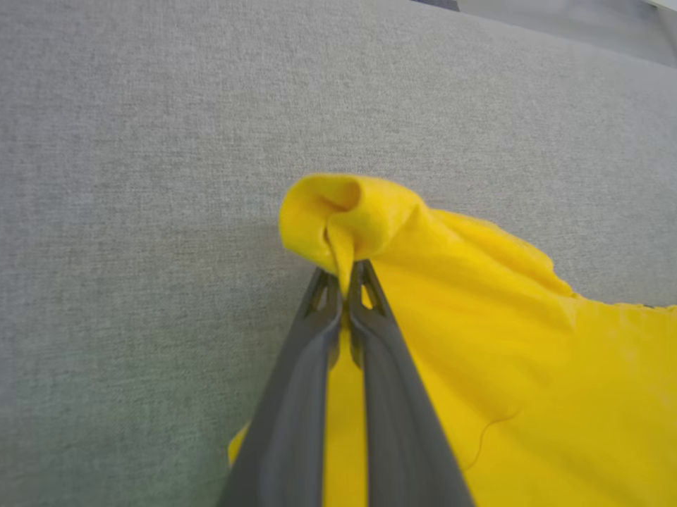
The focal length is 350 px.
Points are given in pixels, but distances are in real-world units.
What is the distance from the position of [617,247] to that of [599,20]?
50.23 inches

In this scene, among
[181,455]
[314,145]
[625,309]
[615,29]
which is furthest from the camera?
[615,29]

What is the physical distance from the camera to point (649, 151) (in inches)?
10.16

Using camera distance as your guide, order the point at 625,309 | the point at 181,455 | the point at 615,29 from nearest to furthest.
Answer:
the point at 181,455
the point at 625,309
the point at 615,29

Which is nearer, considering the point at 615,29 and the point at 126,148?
the point at 126,148

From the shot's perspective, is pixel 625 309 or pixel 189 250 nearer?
pixel 189 250

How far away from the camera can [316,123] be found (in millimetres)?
161

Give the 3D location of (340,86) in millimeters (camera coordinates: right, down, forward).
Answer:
(1, -85, 172)

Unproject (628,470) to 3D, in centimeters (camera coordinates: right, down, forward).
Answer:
(14.3, 10.8, 16.7)

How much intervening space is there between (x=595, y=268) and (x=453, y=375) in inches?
4.69

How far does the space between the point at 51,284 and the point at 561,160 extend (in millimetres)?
267

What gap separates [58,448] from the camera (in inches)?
3.99

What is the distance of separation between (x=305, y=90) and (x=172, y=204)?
0.085 metres

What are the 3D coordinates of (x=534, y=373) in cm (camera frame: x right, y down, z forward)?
(9.3, 5.7, 16.4)

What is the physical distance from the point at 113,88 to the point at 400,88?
0.139 m

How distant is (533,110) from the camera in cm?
22.0

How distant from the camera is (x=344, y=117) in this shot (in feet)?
0.548

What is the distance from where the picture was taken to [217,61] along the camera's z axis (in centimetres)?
15.3

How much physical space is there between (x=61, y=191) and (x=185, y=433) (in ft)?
0.314

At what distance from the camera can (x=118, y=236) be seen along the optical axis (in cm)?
12.0

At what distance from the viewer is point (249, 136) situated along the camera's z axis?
0.147 meters

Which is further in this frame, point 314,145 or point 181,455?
point 314,145

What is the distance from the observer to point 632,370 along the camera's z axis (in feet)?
0.626
